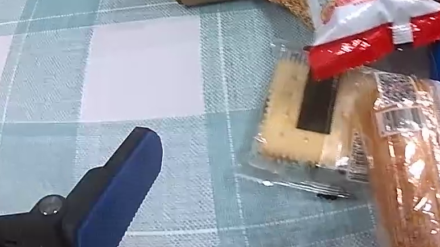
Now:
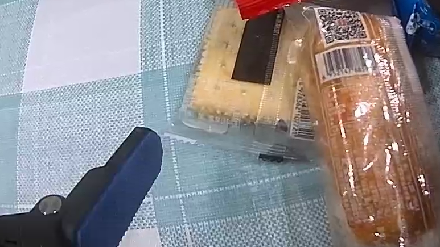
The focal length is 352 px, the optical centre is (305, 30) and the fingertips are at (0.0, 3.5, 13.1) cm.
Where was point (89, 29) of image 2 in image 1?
[149, 68]
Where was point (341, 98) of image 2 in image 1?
[397, 151]
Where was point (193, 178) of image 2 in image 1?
[256, 212]
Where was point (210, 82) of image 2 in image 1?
[276, 129]
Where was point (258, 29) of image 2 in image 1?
[318, 84]
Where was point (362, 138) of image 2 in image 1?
[412, 182]
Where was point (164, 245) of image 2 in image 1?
out of view
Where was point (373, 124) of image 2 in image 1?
[421, 171]
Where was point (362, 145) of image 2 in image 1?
[412, 188]
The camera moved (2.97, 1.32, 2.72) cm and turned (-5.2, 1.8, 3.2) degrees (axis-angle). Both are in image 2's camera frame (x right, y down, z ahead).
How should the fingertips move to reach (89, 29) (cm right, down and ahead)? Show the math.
Same point in image 1: (149, 68)
Lens distortion: too large to triangulate
Estimated depth ≈ 22.2 cm
Right of the camera ≈ -15.8 cm
Down from the camera ≈ 0.0 cm
Offset = (right, down, depth) − fingertips = (-15.8, 0.0, 22.2) − (0.0, 3.5, 13.1) = (-15.8, -3.5, 9.1) cm
Is that point where the fingertips would close? no
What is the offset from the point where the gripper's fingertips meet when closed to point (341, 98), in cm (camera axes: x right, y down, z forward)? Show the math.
Same point in image 1: (397, 151)
Lens distortion: too large to triangulate
Estimated depth ≈ 13.0 cm
Right of the camera = (x − centre x) × depth / focal length = (341 − 305) × 13.0 / 352 = 1.3 cm
Down from the camera = (y − centre y) × depth / focal length = (98 − 30) × 13.0 / 352 = 2.5 cm
Offset = (right, down, depth) − fingertips = (1.3, 2.5, 13.0) − (0.0, 3.5, 13.1) = (1.3, -1.0, -0.1) cm
Is that point where the fingertips would close? yes
